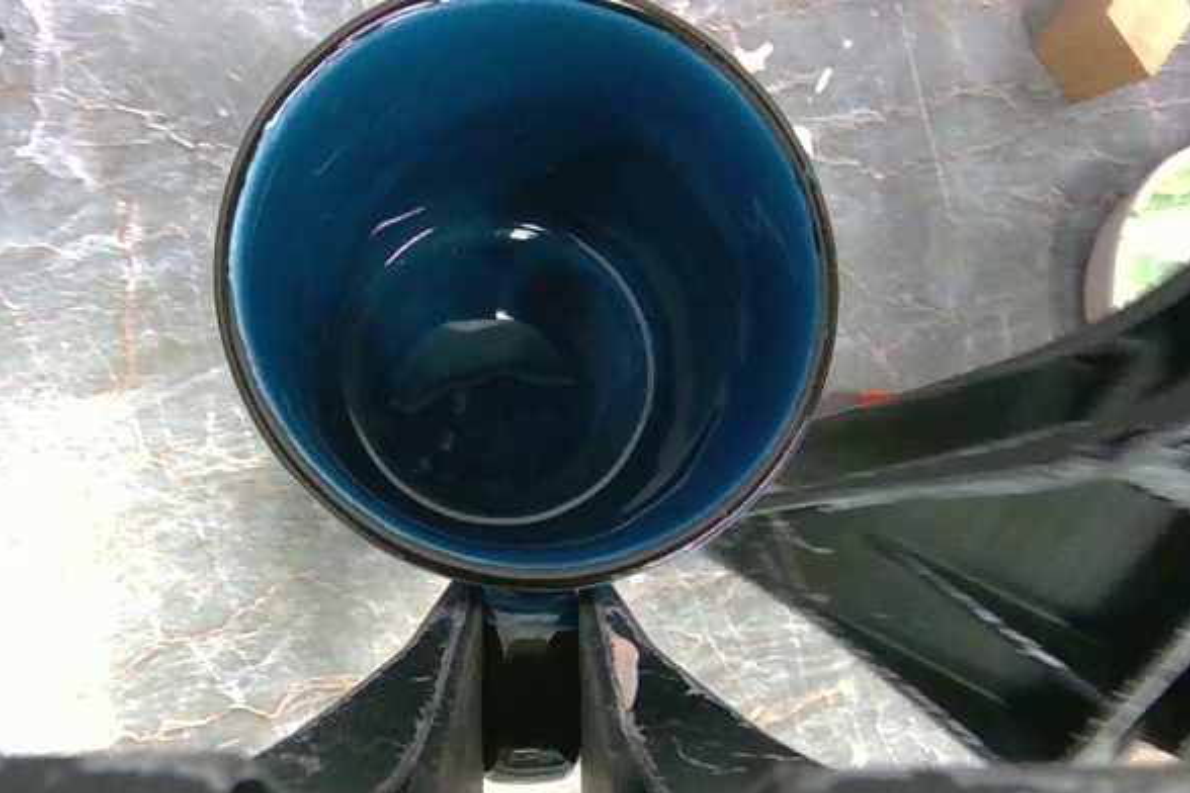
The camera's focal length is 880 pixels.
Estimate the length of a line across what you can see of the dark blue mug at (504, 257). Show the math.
Real size ≈ 7.5 cm
Opposite edges: (307, 60), (750, 503)
Size in the image = √((750 - 307)² + (503 - 60)²) = 626 px
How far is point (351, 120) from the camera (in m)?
0.11
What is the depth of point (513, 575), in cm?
10.5
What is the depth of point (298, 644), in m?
0.21
